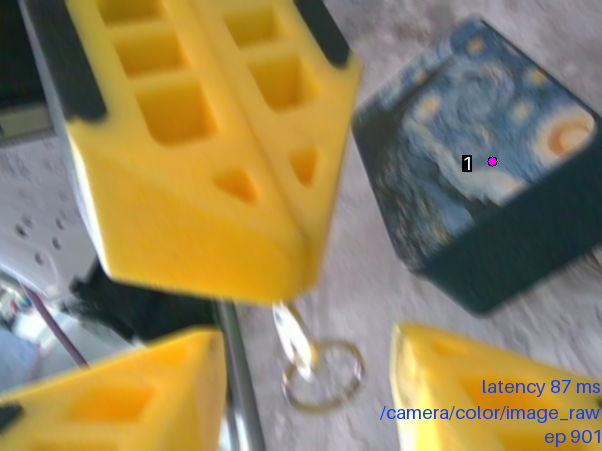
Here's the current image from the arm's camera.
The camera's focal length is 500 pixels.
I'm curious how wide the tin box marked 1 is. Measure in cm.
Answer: 12.8 centimeters
